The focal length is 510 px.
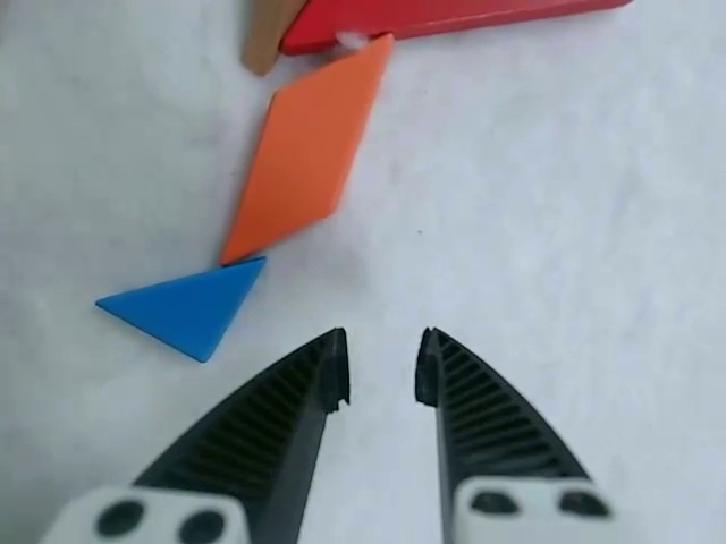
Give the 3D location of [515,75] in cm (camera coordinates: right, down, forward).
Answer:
(4.7, -5.6, 15.2)

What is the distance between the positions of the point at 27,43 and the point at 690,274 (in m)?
0.207

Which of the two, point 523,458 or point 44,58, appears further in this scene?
point 44,58

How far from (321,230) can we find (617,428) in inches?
4.52

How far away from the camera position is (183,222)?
0.150 meters

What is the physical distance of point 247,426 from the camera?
0.096 m

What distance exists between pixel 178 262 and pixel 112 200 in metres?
0.025

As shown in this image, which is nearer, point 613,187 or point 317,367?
point 317,367

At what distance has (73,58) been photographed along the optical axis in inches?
5.62

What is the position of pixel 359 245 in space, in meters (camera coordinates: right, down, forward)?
(0.001, -0.006, 0.155)

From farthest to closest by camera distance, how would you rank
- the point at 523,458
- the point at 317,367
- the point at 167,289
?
the point at 167,289 > the point at 317,367 > the point at 523,458

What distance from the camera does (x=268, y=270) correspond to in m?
0.154

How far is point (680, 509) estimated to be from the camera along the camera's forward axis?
17.3cm

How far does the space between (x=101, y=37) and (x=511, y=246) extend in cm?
13.2

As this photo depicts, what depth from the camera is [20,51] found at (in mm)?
142

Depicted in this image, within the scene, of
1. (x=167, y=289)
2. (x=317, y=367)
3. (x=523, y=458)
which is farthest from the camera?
(x=167, y=289)

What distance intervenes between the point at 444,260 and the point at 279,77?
0.072m

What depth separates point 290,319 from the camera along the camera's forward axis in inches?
6.16

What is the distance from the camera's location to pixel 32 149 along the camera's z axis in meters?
0.145

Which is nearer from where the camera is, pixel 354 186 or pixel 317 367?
pixel 317 367

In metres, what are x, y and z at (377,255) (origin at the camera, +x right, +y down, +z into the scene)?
(0.006, -0.003, 0.155)

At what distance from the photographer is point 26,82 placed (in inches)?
5.61

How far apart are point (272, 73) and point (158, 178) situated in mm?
45
